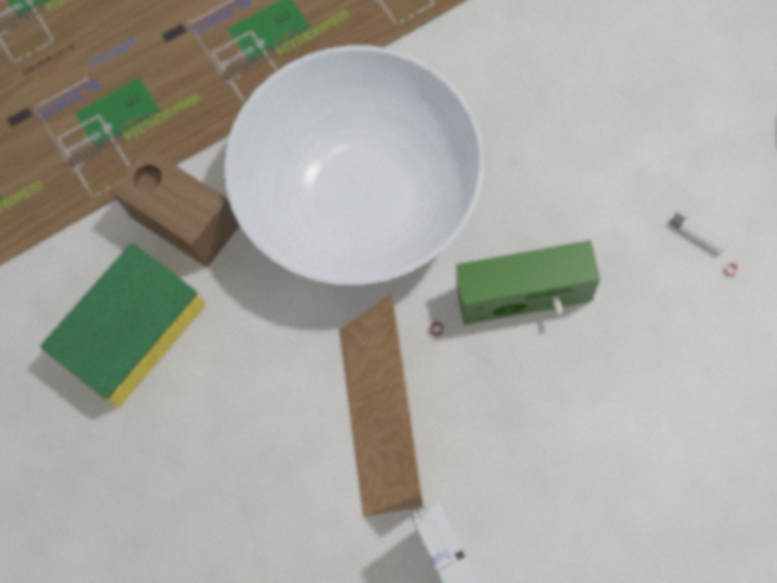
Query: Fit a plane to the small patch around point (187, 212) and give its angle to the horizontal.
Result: Around 0°.
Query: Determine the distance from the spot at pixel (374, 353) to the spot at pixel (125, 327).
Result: Around 176mm.
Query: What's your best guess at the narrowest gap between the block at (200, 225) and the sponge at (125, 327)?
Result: Around 19mm.
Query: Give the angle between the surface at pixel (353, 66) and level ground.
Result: Around 68°.
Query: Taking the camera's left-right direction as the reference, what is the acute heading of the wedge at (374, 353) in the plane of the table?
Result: Around 82°.
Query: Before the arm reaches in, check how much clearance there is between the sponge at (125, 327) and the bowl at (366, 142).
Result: Around 57mm.
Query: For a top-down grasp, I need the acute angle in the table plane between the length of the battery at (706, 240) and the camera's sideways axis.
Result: Around 36°.
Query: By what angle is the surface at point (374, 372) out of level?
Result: Around 58°.
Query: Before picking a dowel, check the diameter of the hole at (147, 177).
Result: Around 21mm.
